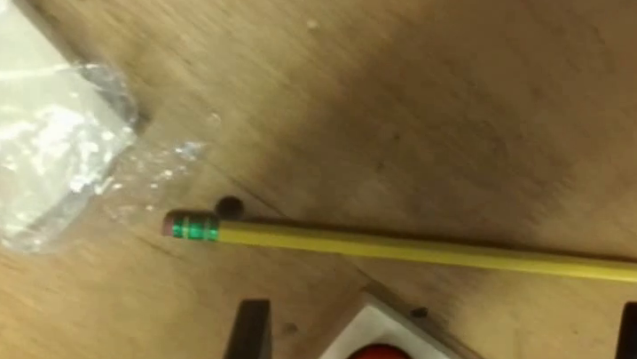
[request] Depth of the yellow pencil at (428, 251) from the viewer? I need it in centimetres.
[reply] 22.0
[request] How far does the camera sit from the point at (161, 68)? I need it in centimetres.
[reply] 20.2
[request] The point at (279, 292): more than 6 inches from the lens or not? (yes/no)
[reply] yes
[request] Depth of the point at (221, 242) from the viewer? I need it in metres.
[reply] 0.220
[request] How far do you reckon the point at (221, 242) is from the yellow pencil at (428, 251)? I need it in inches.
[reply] 2.8
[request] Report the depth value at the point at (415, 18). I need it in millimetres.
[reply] 205
